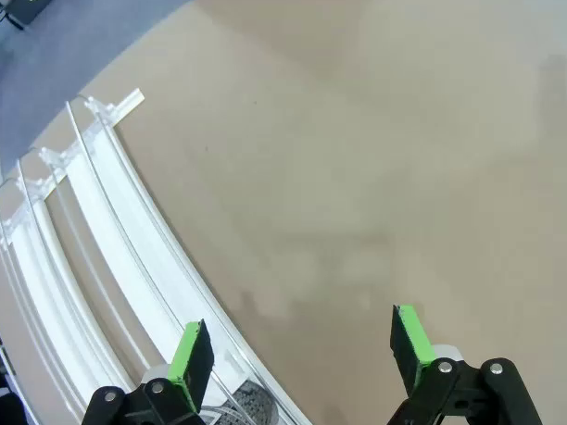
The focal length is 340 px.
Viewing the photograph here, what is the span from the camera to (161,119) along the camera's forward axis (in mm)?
280

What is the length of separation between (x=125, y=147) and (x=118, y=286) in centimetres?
12.4

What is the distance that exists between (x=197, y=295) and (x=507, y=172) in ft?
0.860

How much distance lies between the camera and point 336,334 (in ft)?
0.758

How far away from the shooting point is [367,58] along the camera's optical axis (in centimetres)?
25.7

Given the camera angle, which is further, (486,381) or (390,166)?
(390,166)

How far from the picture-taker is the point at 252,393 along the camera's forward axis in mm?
223

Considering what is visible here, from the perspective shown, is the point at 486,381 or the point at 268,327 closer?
the point at 486,381

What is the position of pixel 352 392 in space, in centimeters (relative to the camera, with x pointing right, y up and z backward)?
(5.1, -13.4, -22.3)

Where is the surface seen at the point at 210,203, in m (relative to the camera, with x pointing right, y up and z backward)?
(-0.057, 0.007, -0.261)

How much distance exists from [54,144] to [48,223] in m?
0.086

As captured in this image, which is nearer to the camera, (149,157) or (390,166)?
(390,166)

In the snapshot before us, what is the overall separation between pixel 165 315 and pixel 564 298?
33.0 cm

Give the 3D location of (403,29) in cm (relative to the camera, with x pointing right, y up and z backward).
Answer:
(10.6, 16.4, -25.6)

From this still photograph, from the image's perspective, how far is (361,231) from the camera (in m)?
0.239

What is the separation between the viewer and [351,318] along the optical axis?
23.1 centimetres

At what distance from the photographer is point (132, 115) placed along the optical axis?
285 mm

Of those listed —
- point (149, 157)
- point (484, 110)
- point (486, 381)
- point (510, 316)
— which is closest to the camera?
point (486, 381)

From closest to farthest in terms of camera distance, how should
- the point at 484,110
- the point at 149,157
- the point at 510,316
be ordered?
the point at 510,316
the point at 484,110
the point at 149,157

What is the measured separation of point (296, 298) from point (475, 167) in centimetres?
17.1

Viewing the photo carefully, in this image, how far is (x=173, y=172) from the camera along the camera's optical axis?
27.0 centimetres

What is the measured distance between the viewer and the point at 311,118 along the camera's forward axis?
0.844 ft

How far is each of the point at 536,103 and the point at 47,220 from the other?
47.7 centimetres
